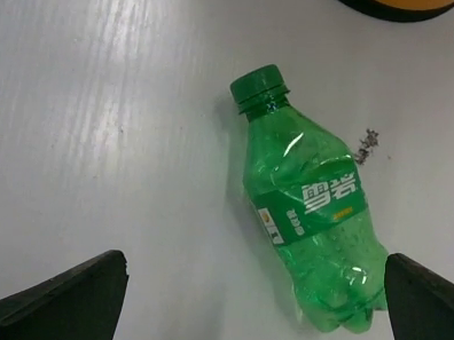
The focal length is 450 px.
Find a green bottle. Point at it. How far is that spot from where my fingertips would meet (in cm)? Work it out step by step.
Where the fingertips would meet: at (252, 262), depth ≈ 14.9 cm
Green bottle: at (302, 179), depth ≈ 24.2 cm
Ahead = object depth − fingertip depth = 24.2 − 14.9 = 9.3 cm
Right of the fingertips ≈ 2.3 cm
Down from the fingertips ≈ -3.3 cm
Straight-line distance = √(ahead² + right² + down²) = √(9.3² + 2.3² + (-3.3)²) = 10.1 cm
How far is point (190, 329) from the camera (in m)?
0.266
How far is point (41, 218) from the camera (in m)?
0.231
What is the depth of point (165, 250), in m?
0.259
